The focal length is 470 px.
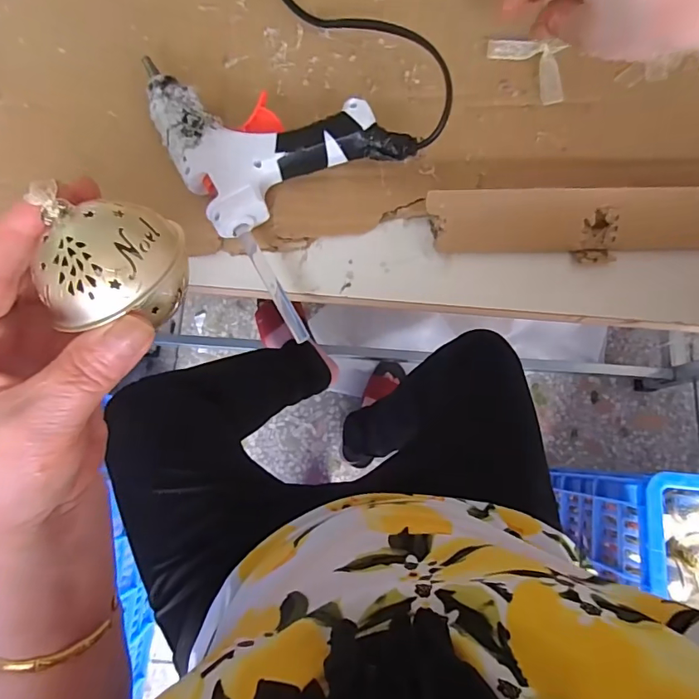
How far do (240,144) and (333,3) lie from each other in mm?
130

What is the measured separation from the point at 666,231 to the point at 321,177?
196mm

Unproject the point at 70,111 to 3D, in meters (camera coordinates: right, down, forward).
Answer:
(-0.173, -0.147, 0.290)

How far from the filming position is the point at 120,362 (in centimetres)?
17.3

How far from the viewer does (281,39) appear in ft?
0.97

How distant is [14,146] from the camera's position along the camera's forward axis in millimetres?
281

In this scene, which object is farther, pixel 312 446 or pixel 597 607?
pixel 312 446

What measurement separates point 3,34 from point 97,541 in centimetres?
31.7

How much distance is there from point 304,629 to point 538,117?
307 millimetres

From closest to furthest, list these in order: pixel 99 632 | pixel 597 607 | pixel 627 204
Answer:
pixel 597 607 < pixel 99 632 < pixel 627 204

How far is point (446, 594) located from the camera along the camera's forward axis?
212 millimetres

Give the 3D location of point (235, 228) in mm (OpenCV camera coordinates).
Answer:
(-62, -66, 256)

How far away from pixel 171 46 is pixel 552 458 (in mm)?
1008

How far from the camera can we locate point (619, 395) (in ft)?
3.39

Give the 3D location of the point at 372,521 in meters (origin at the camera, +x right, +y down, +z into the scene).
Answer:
(0.016, 0.115, 0.315)

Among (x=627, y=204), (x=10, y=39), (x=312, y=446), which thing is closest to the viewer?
(x=627, y=204)

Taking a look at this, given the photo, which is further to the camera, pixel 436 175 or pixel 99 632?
pixel 436 175

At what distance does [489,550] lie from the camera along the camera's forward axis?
0.27 meters

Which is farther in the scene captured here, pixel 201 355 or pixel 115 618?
pixel 201 355

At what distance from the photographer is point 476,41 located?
295 mm

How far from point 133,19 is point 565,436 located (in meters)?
1.02

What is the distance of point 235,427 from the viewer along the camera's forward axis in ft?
2.05

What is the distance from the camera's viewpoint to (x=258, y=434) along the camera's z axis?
1023mm
